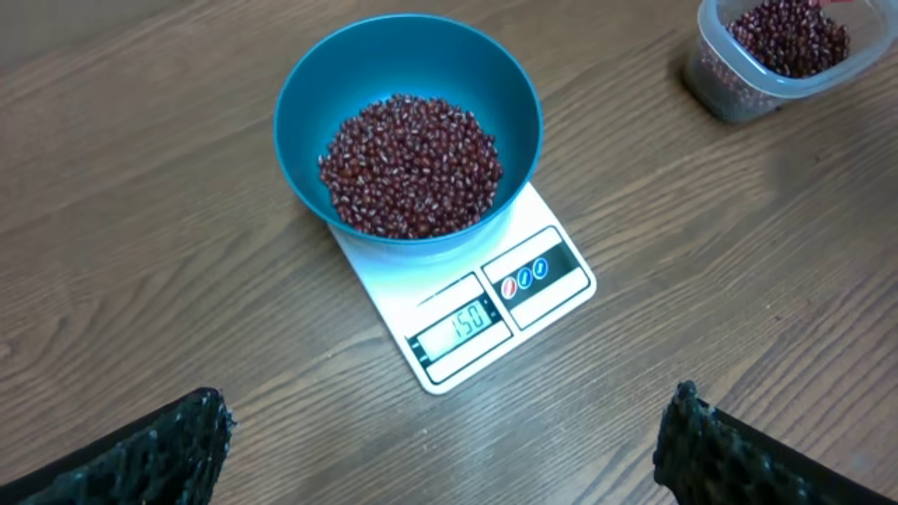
In the left-right direction, the white scale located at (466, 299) is displaced from the claw by 1 centimeter to the right.
Along the tool axis, the blue bowl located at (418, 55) sits beyond the tool tip by 29 centimeters.
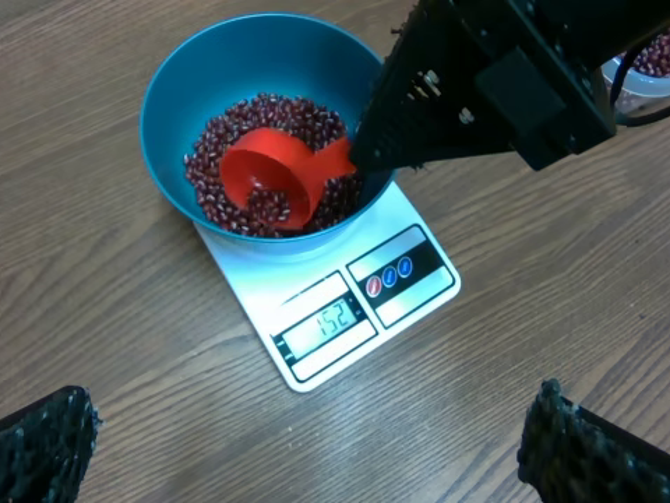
In the left-right direction, the white scale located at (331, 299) is displaced from the claw by 1 centimeter to the right.
Along the tool axis, the white scale sits beyond the tool tip by 21 centimeters.
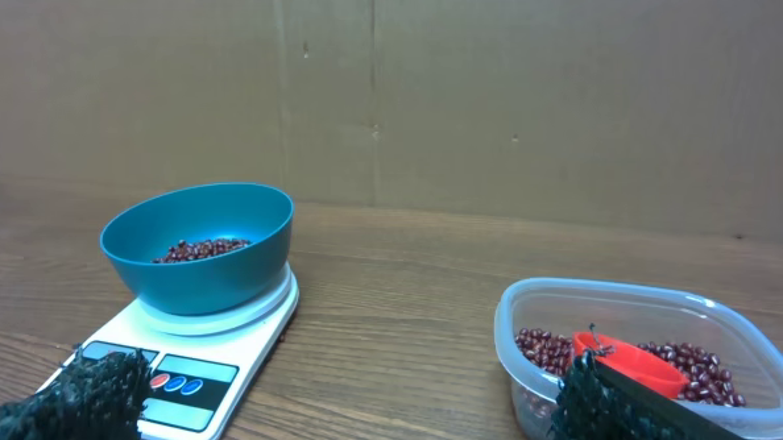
In the left-right direction, the bowl located at (219, 210) is displaced from the claw by 15 centimeters to the left.
Along the tool axis, the scale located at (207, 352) sits beyond the tool tip by 19 centimeters.
